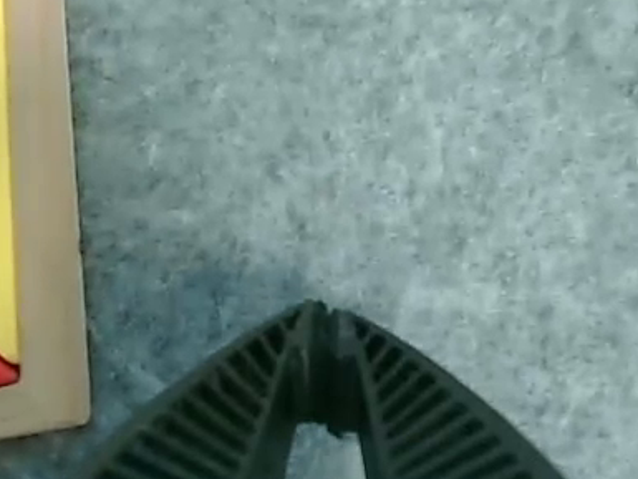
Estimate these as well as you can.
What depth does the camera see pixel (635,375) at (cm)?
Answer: 13.7
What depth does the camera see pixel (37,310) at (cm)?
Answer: 15.3
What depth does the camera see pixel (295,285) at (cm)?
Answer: 15.2
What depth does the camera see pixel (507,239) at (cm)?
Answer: 14.6
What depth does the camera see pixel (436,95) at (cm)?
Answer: 15.4
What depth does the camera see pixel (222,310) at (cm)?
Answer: 15.4
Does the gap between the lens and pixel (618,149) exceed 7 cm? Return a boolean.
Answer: true
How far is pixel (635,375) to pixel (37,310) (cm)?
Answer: 11.5
